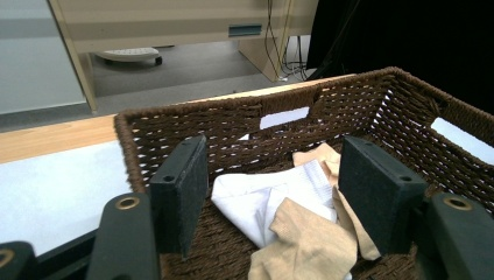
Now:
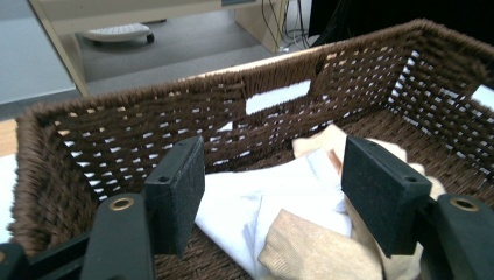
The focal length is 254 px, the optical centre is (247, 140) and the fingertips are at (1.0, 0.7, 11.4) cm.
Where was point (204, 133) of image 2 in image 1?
[228, 141]
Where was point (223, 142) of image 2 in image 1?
[240, 149]
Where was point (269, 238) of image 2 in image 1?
[277, 213]
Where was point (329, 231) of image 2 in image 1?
[320, 217]
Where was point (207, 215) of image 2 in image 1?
[228, 202]
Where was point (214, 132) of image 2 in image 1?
[235, 140]
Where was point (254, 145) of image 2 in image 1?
[263, 154]
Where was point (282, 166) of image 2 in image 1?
[284, 172]
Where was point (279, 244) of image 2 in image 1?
[284, 218]
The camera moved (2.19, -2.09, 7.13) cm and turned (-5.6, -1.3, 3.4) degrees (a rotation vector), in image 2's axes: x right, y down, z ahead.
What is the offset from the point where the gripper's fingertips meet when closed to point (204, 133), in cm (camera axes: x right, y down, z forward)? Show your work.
Same point in image 1: (228, 141)
Lens distortion: small
Without the rotation = (228, 141) rotated by (5.6, 1.3, -3.4) degrees = (233, 117)
Shift in x = 233 - 204 = 29 px
Pixels from centre = 233 - 247 = -14 px
Depth = (focal length · move right - pixels from centre · move ahead) / shift = (254 · 2.19 - (-14) · 7.13) / 29 = (556.26 - (-99.82)) / 29 = 656.08 / 29 = 22.6 cm
Right of the camera = (x - centre x) · depth / focal length = (204 - 247) · 22.6 / 254 = -3.8 cm
Down from the camera = (y - centre y) · depth / focal length = (133 - 140) · 22.6 / 254 = -0.6 cm
From the fingertips = (right, down, depth) - fingertips = (-3.8, -0.6, 22.6) - (1.0, 0.7, 11.4) = (-4.8, -1.3, 11.2) cm
Between the fingers? no
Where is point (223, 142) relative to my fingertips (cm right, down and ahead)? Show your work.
Same point in image 1: (240, 149)
Lens distortion: small
Without the rotation = (240, 149) rotated by (5.6, 1.3, -3.4) degrees = (246, 124)
Shift in x = 246 - 223 = 23 px
Pixels from centre = 246 - 247 = -1 px
Depth = (focal length · move right - pixels from centre · move ahead) / shift = (254 · 2.19 - (-1) · 7.13) / 23 = (556.26 - (-7.13)) / 23 = 563.39 / 23 = 24.5 cm
Right of the camera = (x - centre x) · depth / focal length = (223 - 247) · 24.5 / 254 = -2.3 cm
Down from the camera = (y - centre y) · depth / focal length = (142 - 140) · 24.5 / 254 = 0.2 cm
From the fingertips = (right, down, depth) - fingertips = (-2.3, 0.2, 24.5) - (1.0, 0.7, 11.4) = (-3.3, -0.5, 13.1) cm
Between the fingers? no
